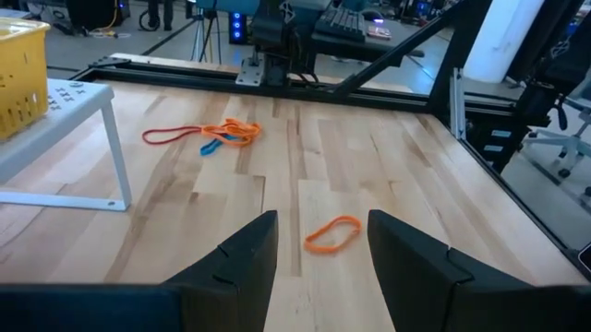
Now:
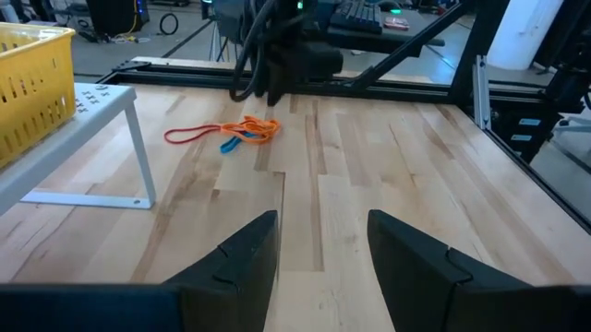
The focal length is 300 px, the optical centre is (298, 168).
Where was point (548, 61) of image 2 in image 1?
[519, 76]
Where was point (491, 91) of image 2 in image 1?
[466, 103]
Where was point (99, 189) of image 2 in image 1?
[70, 190]
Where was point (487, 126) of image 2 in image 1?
[462, 136]
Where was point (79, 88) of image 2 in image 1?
[53, 84]
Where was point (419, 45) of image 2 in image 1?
[400, 55]
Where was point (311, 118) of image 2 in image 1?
[293, 123]
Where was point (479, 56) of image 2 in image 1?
[456, 69]
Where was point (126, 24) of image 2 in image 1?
[105, 18]
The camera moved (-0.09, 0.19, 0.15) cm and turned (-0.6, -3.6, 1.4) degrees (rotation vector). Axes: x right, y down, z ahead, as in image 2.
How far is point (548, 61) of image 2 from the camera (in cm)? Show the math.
Match in image 1: (519, 76)
Lens distortion: small
Corrected for the turn = (519, 76) rotated by (0.6, 3.6, -1.4) degrees = (548, 62)
Parallax in y = 62 - 61 = 1 px, too small to triangulate
Depth by eye ≈ 360.2 cm
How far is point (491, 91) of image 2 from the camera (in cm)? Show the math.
Match in image 1: (466, 103)
Lens distortion: small
Corrected for the turn = (466, 103) rotated by (0.6, 3.6, -1.4) degrees = (490, 93)
Parallax in y = 93 - 91 = 2 px, too small to triangulate
Depth by eye ≈ 67.3 cm
